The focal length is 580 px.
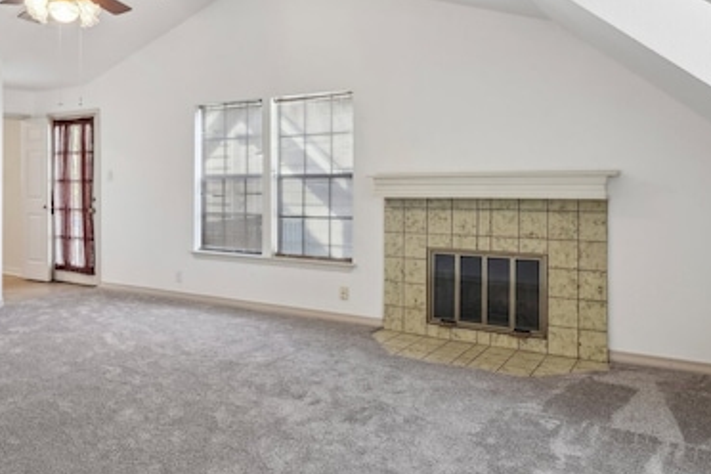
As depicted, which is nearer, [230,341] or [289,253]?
[230,341]

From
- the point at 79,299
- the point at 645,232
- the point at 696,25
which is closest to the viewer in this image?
the point at 696,25

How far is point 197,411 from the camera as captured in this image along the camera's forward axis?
3.12 m

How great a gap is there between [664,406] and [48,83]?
22.1ft

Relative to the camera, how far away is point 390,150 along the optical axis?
4.79 meters

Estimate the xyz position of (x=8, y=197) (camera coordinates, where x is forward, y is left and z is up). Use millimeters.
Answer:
(7558, 4586, 530)

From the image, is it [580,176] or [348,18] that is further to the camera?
[348,18]

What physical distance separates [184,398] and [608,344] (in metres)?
2.78

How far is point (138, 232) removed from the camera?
6.30 m

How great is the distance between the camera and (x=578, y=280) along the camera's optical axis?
414 cm

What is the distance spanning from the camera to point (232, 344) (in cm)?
437

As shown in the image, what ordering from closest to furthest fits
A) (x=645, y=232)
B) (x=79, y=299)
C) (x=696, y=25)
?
1. (x=696, y=25)
2. (x=645, y=232)
3. (x=79, y=299)

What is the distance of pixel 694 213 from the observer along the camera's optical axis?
3.78 m

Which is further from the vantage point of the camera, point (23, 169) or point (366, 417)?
point (23, 169)

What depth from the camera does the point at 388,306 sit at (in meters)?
4.84

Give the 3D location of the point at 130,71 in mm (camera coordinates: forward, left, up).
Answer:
(6159, 2450, 1808)

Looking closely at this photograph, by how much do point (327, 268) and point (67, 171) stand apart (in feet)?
12.9

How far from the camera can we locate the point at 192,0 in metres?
5.35

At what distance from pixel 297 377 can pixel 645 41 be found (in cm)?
261

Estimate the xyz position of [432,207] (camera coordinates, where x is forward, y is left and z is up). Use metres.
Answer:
(4.61, -0.60, 0.24)

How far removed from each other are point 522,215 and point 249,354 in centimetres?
219

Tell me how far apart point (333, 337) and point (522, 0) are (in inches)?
108

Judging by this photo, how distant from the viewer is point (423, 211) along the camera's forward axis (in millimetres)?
4654
